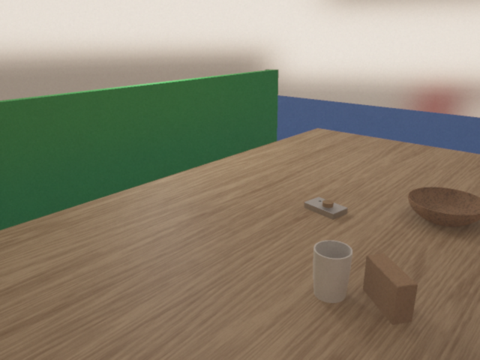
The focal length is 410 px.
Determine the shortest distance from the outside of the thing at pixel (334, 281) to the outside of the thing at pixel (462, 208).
8.8 inches
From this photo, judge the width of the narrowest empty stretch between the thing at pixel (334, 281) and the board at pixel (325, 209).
7.2 inches
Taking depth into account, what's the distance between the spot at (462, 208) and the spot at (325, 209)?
8.9 inches
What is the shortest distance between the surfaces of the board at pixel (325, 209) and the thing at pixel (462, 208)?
3.8 inches
